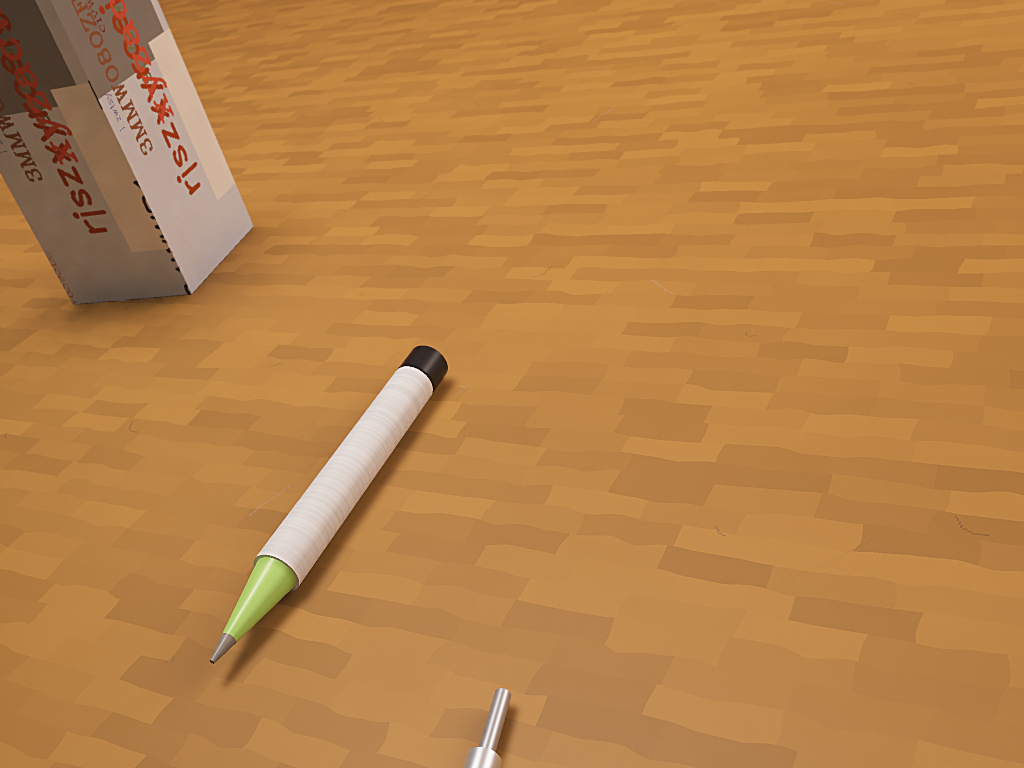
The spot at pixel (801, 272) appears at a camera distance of 37.7 cm.
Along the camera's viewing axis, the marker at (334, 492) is 31.9 cm out.
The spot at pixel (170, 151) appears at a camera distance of 47.9 cm.
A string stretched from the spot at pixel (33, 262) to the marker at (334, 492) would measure 34.0 cm.
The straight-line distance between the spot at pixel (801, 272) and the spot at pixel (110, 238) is 30.0 cm.
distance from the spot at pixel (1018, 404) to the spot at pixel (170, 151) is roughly 36.0 cm
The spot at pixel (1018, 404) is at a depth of 29.5 cm.
